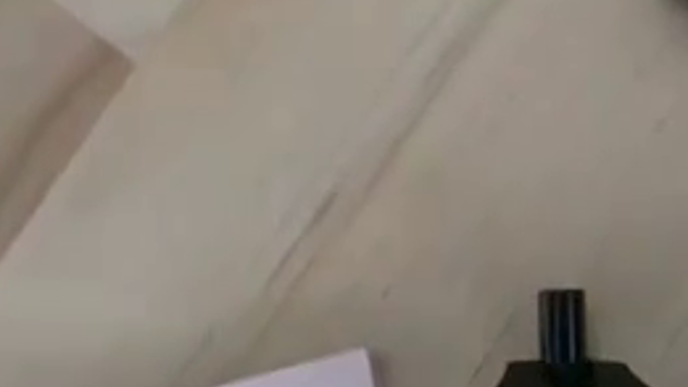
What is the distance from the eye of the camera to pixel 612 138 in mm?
106

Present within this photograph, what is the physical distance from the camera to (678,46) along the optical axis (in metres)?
0.105

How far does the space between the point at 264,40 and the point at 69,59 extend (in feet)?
0.101

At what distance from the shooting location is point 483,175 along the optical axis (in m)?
0.112

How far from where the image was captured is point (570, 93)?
0.109m

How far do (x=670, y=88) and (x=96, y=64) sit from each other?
8.2 cm

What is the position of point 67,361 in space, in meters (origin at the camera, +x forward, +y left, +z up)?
(0.130, 0.039, -0.024)

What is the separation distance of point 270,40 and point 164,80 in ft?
0.055

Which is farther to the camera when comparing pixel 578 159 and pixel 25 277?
pixel 25 277

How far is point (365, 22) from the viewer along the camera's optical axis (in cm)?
12.0

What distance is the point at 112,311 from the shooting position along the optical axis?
0.128m

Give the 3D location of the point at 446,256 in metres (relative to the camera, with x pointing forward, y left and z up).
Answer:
(0.112, -0.014, -0.008)

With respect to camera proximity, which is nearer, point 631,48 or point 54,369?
point 631,48

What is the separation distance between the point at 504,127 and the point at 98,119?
60 mm

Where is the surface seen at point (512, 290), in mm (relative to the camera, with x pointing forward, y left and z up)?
(108, -22, -13)

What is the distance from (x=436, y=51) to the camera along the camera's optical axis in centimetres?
11.6

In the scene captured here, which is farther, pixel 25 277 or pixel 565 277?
pixel 25 277

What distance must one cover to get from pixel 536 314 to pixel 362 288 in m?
0.024

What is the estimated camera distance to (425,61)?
11.6 cm

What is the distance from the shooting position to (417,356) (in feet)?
0.366

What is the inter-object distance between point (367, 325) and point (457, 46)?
0.128ft
